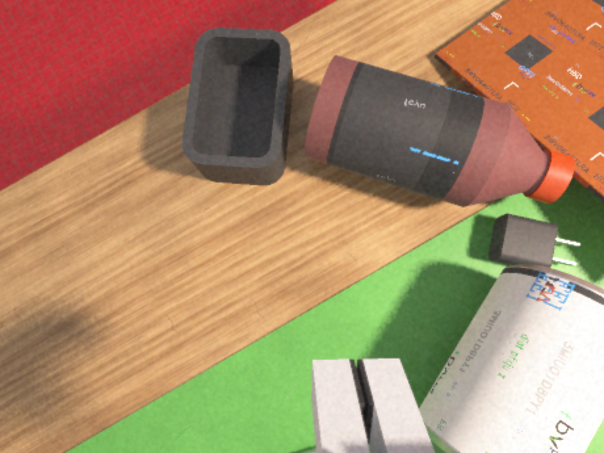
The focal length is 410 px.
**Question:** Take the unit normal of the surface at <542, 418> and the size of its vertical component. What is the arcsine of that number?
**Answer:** 87 degrees

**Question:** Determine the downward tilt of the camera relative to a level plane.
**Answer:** 79 degrees

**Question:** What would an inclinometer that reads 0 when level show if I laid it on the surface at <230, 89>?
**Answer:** 0 degrees

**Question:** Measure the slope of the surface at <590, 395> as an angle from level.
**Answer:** 19 degrees

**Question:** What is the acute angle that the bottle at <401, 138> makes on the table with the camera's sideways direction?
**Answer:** 19 degrees

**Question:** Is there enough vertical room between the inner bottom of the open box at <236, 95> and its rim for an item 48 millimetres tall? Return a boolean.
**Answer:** false

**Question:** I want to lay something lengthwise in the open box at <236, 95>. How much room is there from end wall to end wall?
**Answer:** 82 millimetres

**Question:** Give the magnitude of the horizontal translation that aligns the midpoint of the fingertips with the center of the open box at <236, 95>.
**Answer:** 167 millimetres

